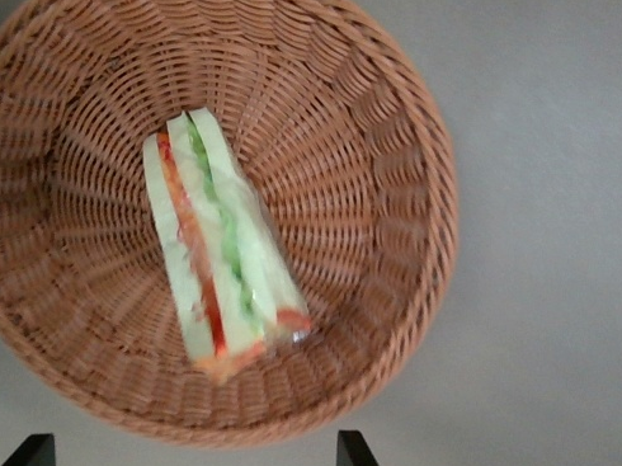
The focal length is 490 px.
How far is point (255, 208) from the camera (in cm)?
26.6
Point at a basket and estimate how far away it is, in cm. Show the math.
Pixel: (84, 73)
Endpoints: (59, 390), (346, 0)
Size in the image = √((346 − 59)² + (390 − 0)²) = 484 px
Actual size ≈ 27.7 cm
Distance = focal length × actual size / size in the image = 490 × 27.7 / 484 = 28.0 cm
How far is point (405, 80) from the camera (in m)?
0.252
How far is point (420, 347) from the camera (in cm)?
34.1
